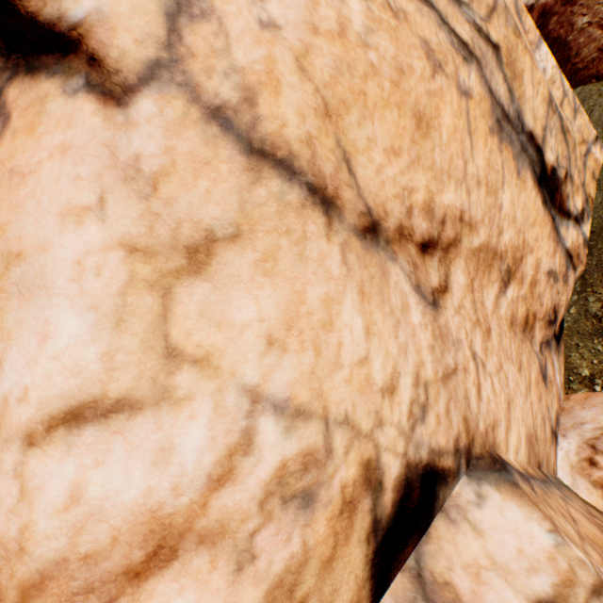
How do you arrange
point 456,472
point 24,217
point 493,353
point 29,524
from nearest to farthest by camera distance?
point 29,524 < point 24,217 < point 456,472 < point 493,353

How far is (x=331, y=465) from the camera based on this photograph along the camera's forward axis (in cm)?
212

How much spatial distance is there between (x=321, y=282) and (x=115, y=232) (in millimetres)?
1427

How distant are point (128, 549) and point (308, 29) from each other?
416 centimetres

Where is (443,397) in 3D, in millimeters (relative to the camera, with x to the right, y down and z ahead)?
(1497, 1010, 3184)

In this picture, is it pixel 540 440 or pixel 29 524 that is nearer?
pixel 29 524

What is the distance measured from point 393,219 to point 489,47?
4206mm

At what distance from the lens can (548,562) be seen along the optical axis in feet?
10.1

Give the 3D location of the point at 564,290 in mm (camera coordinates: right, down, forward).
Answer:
(6551, -270, 7500)

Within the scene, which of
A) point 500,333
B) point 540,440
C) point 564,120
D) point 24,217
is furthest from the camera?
point 564,120

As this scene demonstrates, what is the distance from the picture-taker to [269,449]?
1.97 metres

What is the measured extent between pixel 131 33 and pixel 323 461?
3245 mm

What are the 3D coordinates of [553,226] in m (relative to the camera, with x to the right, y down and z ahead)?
(5.80, -1.72, 6.94)

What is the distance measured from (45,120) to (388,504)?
3.71m

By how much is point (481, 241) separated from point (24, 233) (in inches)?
209

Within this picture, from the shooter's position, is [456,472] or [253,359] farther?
[456,472]

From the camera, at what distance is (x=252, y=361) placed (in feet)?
6.65

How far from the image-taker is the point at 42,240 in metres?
1.80

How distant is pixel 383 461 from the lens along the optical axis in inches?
96.9

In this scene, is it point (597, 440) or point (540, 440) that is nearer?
point (540, 440)

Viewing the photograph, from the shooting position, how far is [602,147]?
948 cm

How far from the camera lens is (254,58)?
241 centimetres

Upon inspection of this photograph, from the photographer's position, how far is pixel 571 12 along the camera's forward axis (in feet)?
35.3
